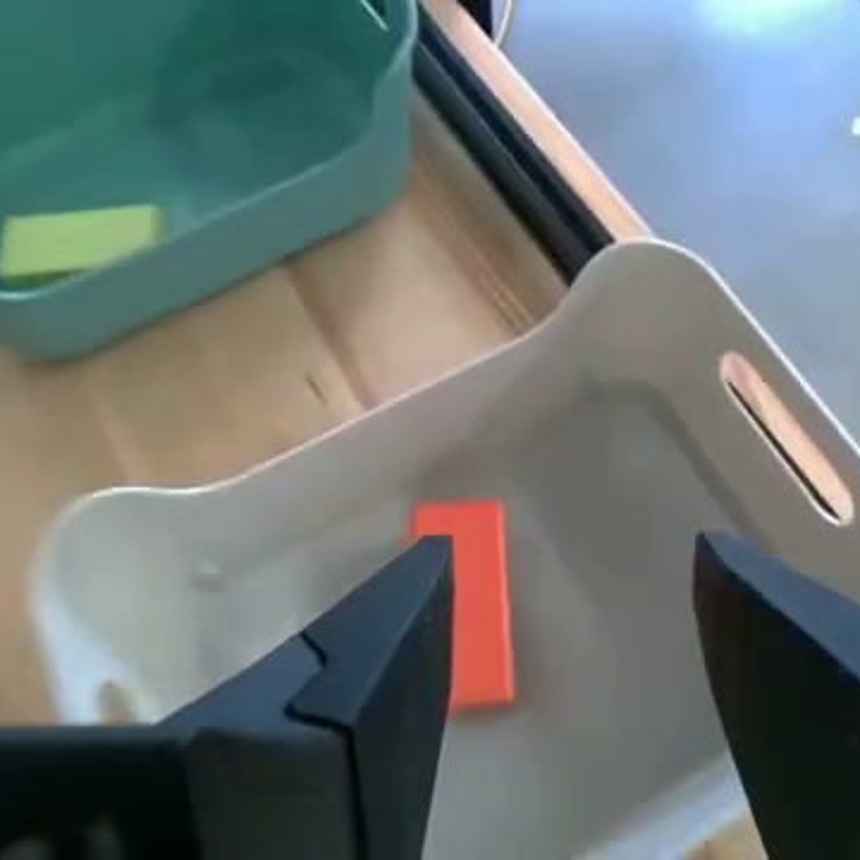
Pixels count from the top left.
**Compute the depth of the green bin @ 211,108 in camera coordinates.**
Around 14.2 inches.

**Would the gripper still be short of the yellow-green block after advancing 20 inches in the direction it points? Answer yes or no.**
No.

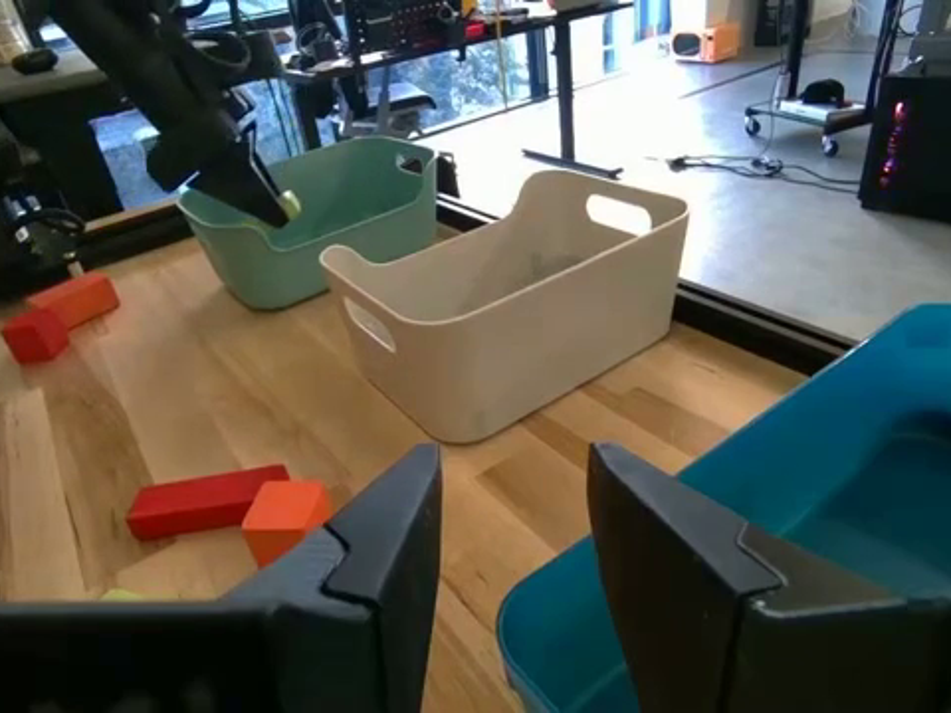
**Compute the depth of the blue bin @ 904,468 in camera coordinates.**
Around 11.4 inches.

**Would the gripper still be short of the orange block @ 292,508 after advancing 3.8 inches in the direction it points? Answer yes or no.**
Yes.

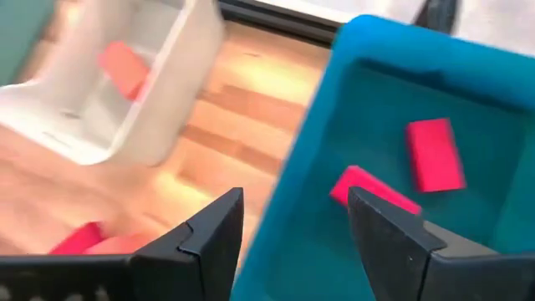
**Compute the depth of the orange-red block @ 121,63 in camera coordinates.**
Around 10.9 inches.

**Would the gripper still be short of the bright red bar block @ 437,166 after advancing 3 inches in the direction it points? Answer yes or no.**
Yes.

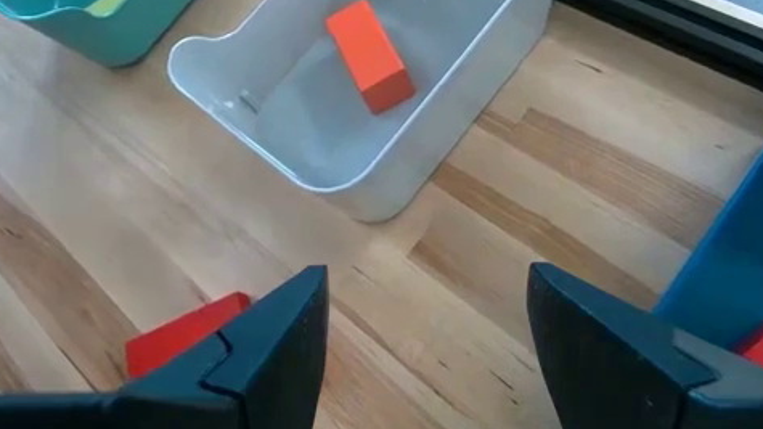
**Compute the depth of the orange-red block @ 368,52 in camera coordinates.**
Around 12.1 inches.

